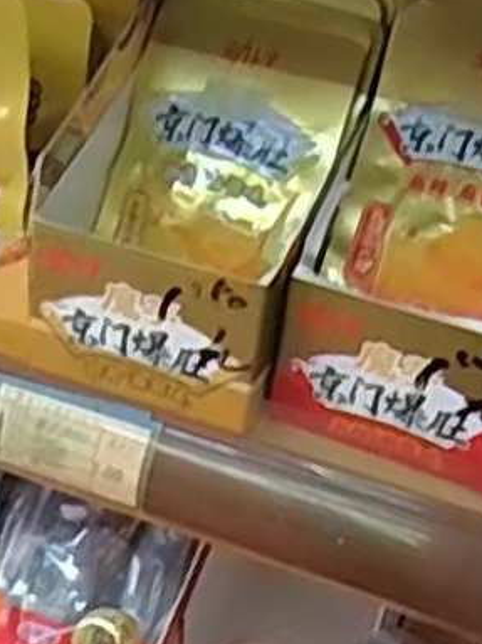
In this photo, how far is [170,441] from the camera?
37.5 cm

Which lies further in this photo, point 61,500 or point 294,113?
point 61,500

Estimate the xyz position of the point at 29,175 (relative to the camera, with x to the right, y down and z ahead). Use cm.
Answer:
(-6.9, -4.8, 36.1)

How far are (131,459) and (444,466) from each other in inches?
4.15

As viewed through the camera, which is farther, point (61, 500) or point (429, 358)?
point (61, 500)

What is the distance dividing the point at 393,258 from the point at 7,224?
13.1 centimetres

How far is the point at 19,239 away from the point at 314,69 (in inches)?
4.69

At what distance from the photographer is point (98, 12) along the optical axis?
38.1cm

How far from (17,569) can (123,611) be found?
49 millimetres

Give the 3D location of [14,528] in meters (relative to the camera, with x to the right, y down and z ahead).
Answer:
(-0.098, 0.089, 0.473)

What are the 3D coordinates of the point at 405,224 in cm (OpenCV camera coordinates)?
(5.6, -3.3, 38.0)

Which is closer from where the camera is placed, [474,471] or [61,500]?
[474,471]

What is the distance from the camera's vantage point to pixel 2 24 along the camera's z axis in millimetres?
338

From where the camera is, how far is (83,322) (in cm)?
37.2

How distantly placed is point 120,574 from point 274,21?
233 millimetres

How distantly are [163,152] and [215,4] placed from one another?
5.8cm

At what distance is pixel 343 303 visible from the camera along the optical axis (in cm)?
35.0

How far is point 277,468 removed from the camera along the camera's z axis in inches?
14.93

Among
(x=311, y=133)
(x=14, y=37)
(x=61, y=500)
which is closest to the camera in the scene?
(x=14, y=37)

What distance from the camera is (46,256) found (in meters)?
0.368

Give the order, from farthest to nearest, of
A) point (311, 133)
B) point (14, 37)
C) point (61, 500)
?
point (61, 500)
point (311, 133)
point (14, 37)

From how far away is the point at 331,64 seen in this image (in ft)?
1.281

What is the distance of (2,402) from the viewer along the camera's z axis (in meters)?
0.387
